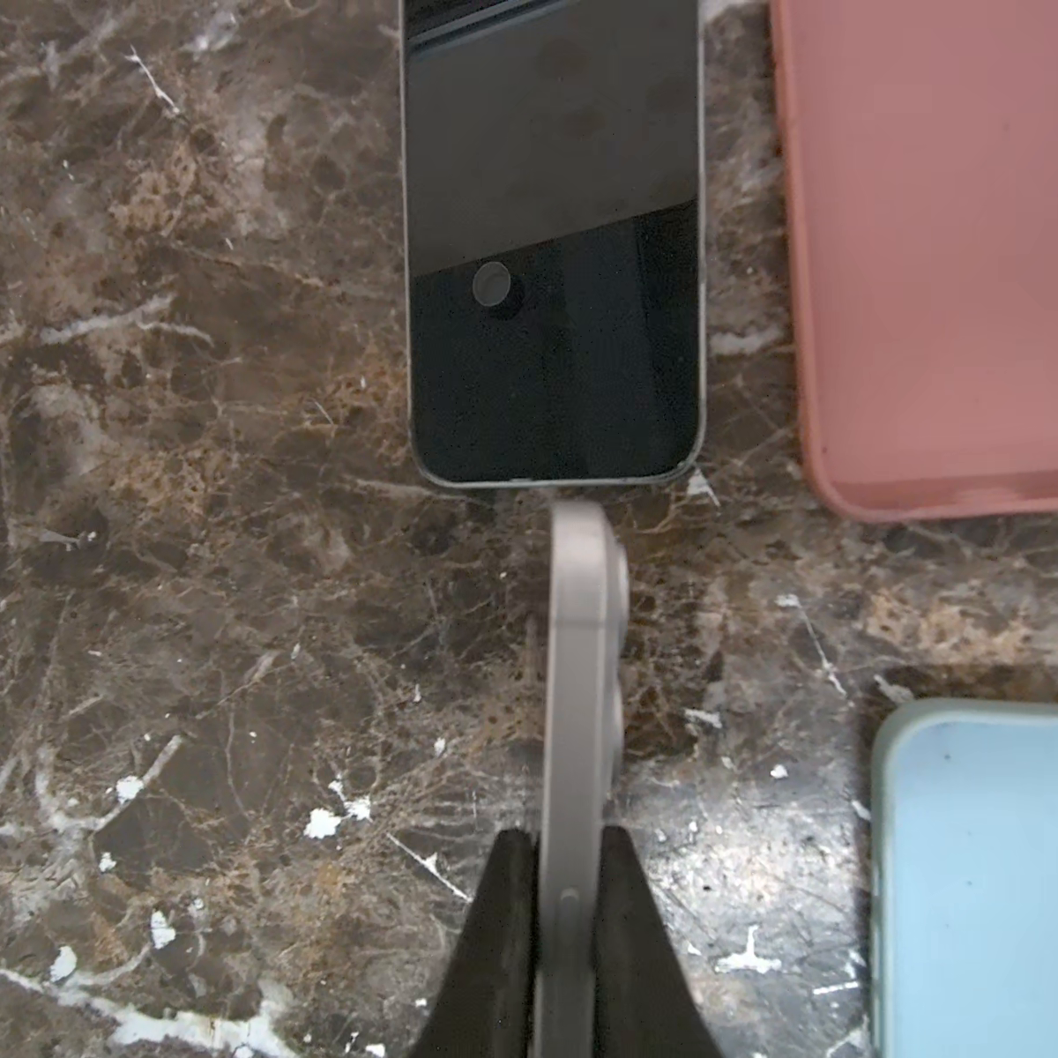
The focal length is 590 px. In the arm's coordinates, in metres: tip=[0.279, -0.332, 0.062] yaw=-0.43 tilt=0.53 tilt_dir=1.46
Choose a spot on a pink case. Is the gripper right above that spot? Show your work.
Pink case: at (1014, 295)
Spot straight below the gripper: (557, 863)
Gap right in the picture: about 0.087 m
Gap up in the picture: about 0.095 m
Picture right, in the arm's axes = (cos(yaw), sin(yaw)) = (cos(-0.43), sin(-0.43)) = (0.909, -0.417)
Picture up, in the arm's axes = (-sin(yaw), cos(yaw)) = (0.417, 0.909)
Move = gap right * picture right + gap up * picture up = 0.087 * (0.909, -0.417) + 0.095 * (0.417, 0.909) = (0.119, 0.050) m
New position = tip + move = (0.279, -0.332) + (0.119, 0.050) = (0.398, -0.282) m
Length of the move = sqrt(0.119^2 + 0.050^2) = 0.129 m
Lined up (within 0.02 m)? 0.129 >= 0.02, so no
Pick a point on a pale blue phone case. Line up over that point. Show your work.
Pale blue phone case: at (1031, 953)
Spot straight below the gripper: (557, 863)
Gap right in the picture: about 0.091 m
Gap up in the picture: about -0.031 m
Picture right, in the arm's axes = (cos(yaw), sin(yaw)) = (cos(-0.43), sin(-0.43)) = (0.909, -0.417)
Picture up, in the arm's axes = (-sin(yaw), cos(yaw)) = (0.417, 0.909)
Move = gap right * picture right + gap up * picture up = 0.091 * (0.909, -0.417) + (-0.031) * (0.417, 0.909) = (0.070, -0.066) m
New position = tip + move = (0.279, -0.332) + (0.070, -0.066) = (0.349, -0.398) m
Length of the move = sqrt(0.070^2 + (-0.066)^2) = 0.096 m
Lined up before the move (within 0.02 m)? 0.096 >= 0.02, so no
